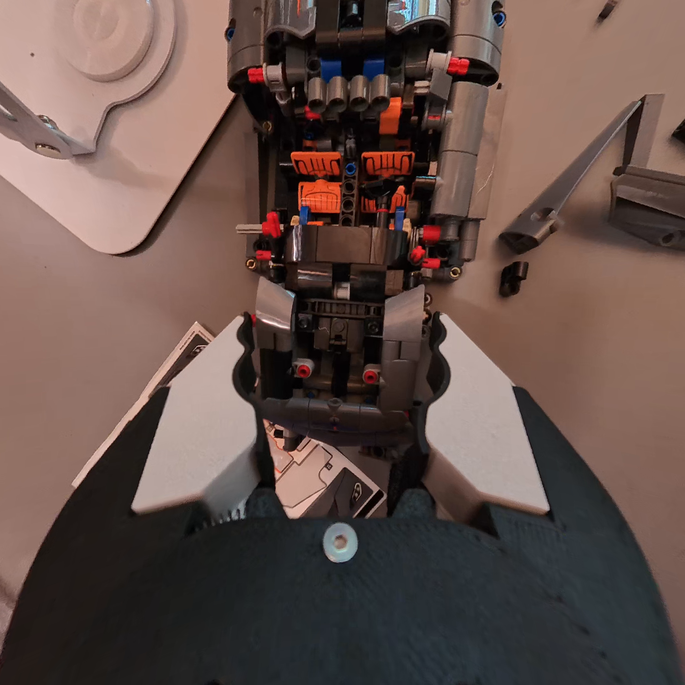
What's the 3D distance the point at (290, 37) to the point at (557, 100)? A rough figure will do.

5 inches

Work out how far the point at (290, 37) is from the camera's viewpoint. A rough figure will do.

4 inches

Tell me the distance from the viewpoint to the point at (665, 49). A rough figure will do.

6 inches

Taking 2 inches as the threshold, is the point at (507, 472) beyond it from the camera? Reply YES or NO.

YES

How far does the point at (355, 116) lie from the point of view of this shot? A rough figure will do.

5 inches

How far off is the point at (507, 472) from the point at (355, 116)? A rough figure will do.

6 inches

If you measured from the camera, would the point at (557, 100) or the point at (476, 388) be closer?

The point at (476, 388)

